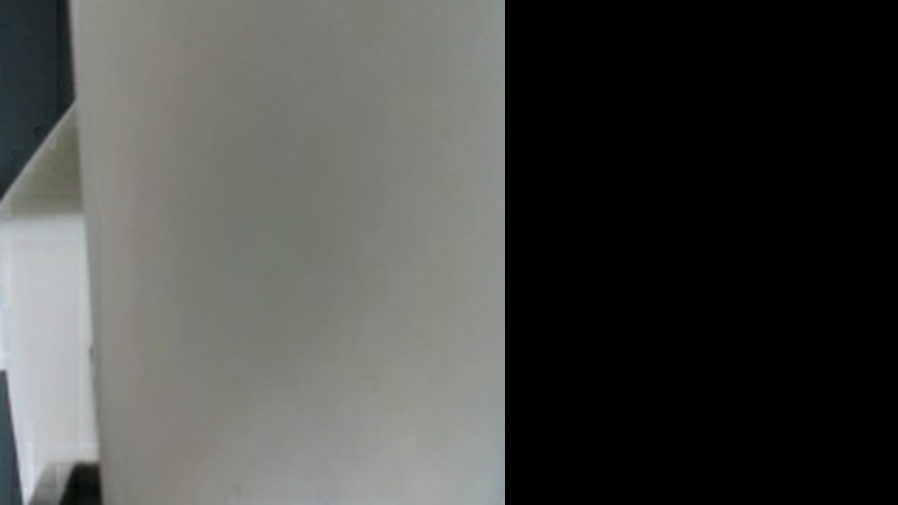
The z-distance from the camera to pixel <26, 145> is 21.6 centimetres.
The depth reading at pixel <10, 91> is 21.1 centimetres.
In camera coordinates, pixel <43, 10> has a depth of 20.5 centimetres.
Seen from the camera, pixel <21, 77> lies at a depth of 21.0 centimetres.
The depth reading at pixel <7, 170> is 21.8 centimetres.
